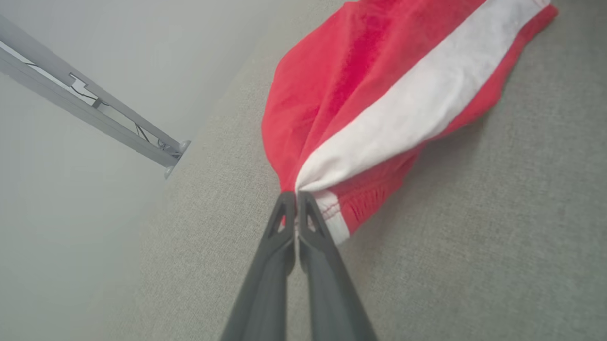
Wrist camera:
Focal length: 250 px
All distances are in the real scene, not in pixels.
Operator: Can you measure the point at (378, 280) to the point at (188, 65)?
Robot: 0.649 m
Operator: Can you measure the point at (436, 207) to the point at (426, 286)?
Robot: 0.053 m
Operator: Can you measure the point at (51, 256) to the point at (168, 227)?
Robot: 0.398 m
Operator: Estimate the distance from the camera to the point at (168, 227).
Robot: 0.301 m
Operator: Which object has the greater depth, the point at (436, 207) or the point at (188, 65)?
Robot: The point at (188, 65)
